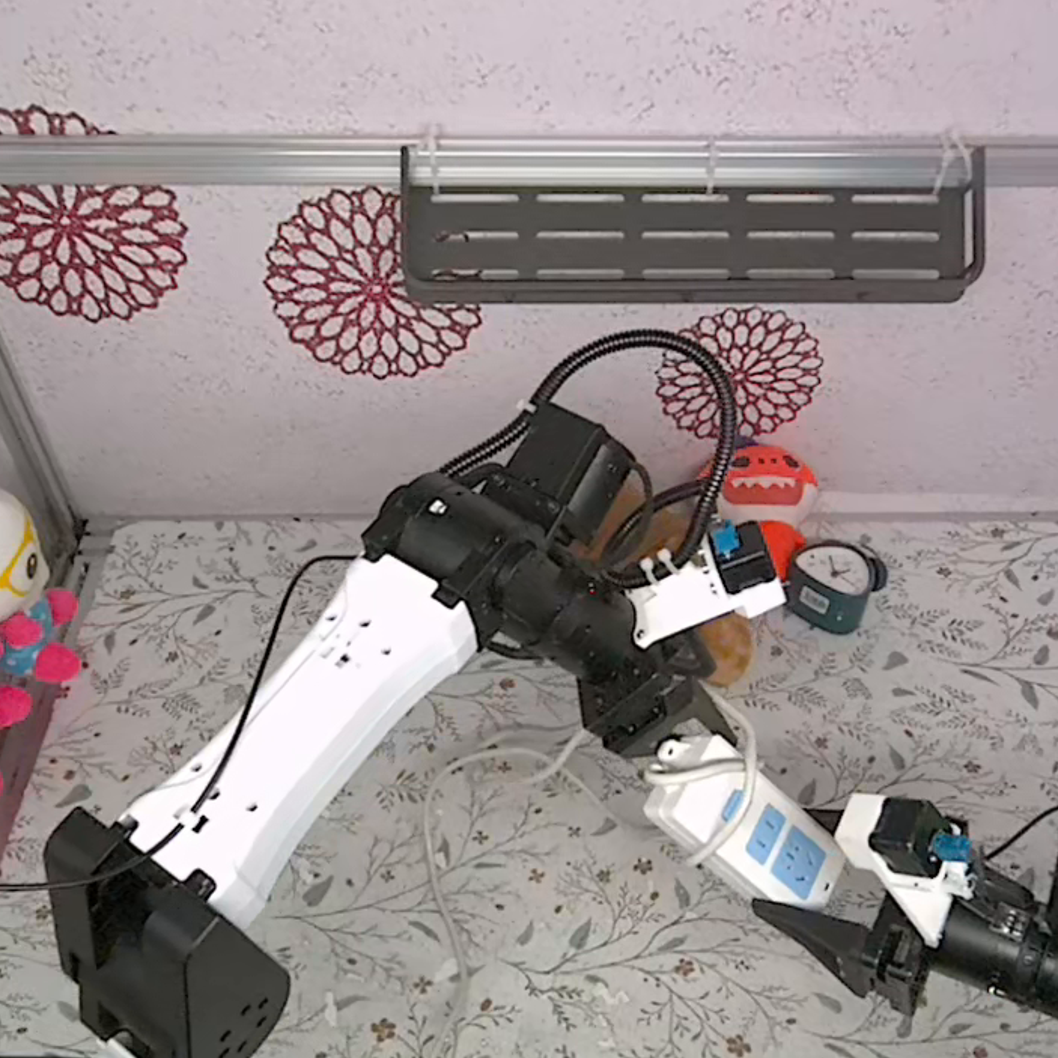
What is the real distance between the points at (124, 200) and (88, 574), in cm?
41.9
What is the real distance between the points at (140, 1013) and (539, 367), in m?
0.786
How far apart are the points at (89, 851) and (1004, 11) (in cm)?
88.9
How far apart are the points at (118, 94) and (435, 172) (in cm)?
26.4
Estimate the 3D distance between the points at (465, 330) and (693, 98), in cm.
30.5
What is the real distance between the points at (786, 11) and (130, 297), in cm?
63.5
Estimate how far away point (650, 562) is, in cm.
64.7
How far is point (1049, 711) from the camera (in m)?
1.084
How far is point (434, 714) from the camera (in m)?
1.082
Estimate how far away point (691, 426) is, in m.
1.206
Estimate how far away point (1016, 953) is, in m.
0.591
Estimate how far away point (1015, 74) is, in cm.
91.2
